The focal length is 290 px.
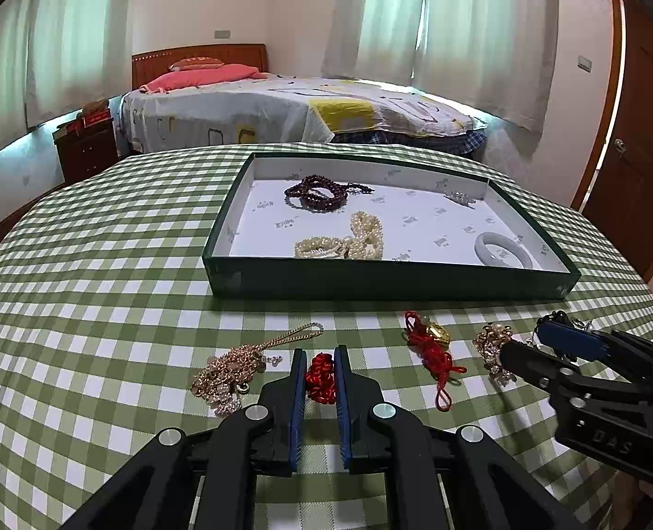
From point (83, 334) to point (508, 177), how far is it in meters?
0.838

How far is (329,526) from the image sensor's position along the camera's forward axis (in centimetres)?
8.4

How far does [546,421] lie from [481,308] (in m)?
0.103

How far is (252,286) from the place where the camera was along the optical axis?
176 mm

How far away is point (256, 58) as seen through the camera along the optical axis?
2.232 m

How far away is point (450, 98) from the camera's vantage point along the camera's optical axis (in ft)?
4.741

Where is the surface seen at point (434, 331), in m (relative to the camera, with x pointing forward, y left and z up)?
(0.169, -0.069, -0.041)

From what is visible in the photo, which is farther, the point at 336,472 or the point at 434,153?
the point at 434,153

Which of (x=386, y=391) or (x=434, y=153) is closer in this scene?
(x=386, y=391)

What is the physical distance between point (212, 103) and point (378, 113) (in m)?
0.523

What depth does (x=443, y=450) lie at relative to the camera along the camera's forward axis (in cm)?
6.3

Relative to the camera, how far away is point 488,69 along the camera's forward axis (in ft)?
3.871

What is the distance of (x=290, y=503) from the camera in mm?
91

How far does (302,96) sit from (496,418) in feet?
2.442

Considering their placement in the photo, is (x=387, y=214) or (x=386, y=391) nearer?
(x=386, y=391)

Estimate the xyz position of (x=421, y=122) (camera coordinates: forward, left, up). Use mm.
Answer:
(919, -351, 532)

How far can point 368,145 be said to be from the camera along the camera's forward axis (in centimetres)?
57.0
